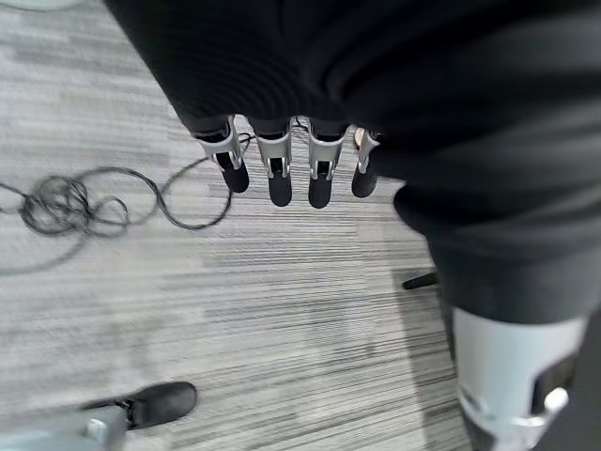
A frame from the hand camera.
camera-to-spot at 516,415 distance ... 83 mm.
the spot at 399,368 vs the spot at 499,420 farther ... The spot at 399,368.
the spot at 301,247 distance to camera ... 691 mm.
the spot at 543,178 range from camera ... 47 mm.
